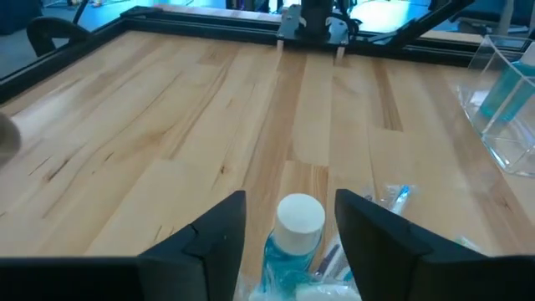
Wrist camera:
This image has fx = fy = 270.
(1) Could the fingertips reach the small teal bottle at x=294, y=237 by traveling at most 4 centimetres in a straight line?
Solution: yes
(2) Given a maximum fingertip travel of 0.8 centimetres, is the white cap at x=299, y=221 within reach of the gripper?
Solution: no
